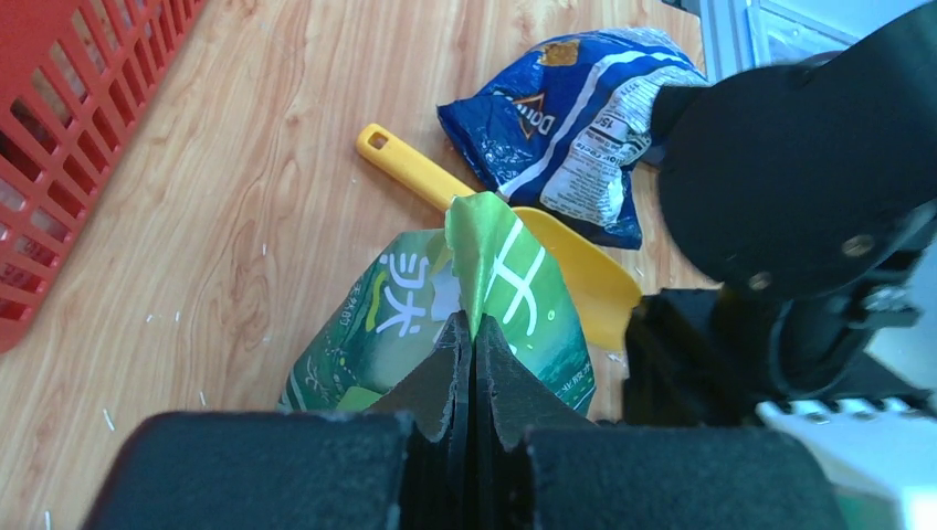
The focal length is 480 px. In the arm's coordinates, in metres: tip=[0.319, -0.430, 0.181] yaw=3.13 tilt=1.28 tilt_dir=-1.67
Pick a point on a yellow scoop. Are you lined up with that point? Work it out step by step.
Yellow scoop: at (600, 284)
Spot straight below the gripper: (472, 325)
Offset right in the picture ~ 0.120 m
Offset up in the picture ~ 0.068 m
Picture right, in the arm's axes = (cos(yaw), sin(yaw)) = (cos(3.13), sin(3.13)) = (-1.000, 0.012)
Picture up, in the arm's axes = (-sin(yaw), cos(yaw)) = (-0.012, -1.000)
Move = offset right * picture right + offset up * picture up = 0.120 * (-1.000, 0.012) + 0.068 * (-0.012, -1.000) = (-0.121, -0.067) m
New position = tip + move = (0.319, -0.430) + (-0.121, -0.067) = (0.198, -0.497) m
Distance to move = sqrt((-0.121)**2 + (-0.067)**2) = 0.138 m
Lined up (within 0.02 m)? 0.138 >= 0.02, so no
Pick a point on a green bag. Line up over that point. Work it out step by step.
Green bag: at (476, 267)
Spot straight below the gripper: (472, 325)
Offset right in the picture ~ -0.003 m
Offset up in the picture ~ 0.012 m
Picture right, in the arm's axes = (cos(yaw), sin(yaw)) = (cos(3.13), sin(3.13)) = (-1.000, 0.012)
Picture up, in the arm's axes = (-sin(yaw), cos(yaw)) = (-0.012, -1.000)
Move = offset right * picture right + offset up * picture up = -0.003 * (-1.000, 0.012) + 0.012 * (-0.012, -1.000) = (0.003, -0.012) m
New position = tip + move = (0.319, -0.430) + (0.003, -0.012) = (0.322, -0.442) m
Distance to move = sqrt(0.003**2 + (-0.012)**2) = 0.012 m
Lined up before moving (within 0.02 m)? 0.012 < 0.02, so yes
